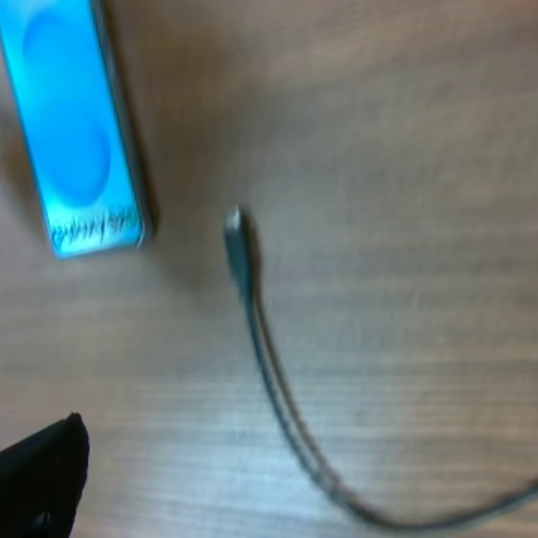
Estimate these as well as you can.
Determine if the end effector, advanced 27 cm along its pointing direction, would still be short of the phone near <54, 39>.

no

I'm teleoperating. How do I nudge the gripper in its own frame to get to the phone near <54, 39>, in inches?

left 5.2 in, then up 2.9 in, then forward 7.3 in

